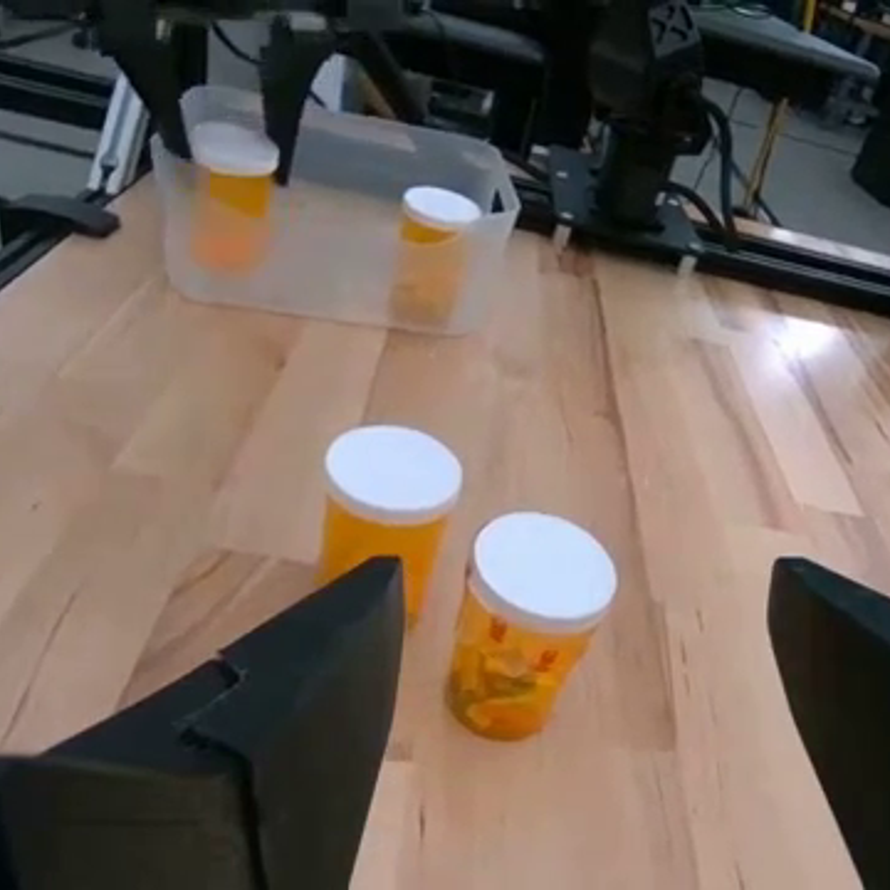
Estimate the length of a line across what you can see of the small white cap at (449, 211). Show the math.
Actual size ~ 4.4 cm
Opposite edges: (403, 196), (476, 220)
Size in the image = sqrt((476 - 403)**2 + (220 - 196)**2) = 77 px
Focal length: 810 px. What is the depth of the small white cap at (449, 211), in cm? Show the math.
Depth = focal length * actual size / size in the image = 810 * 4.4 / 77 = 46.3 cm
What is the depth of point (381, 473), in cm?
26.6
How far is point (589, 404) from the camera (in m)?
0.461
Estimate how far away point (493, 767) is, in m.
0.263
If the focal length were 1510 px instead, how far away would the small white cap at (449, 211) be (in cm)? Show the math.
Depth = focal length * actual size / size in the image = 1510 * 4.4 / 77 = 86.3 cm
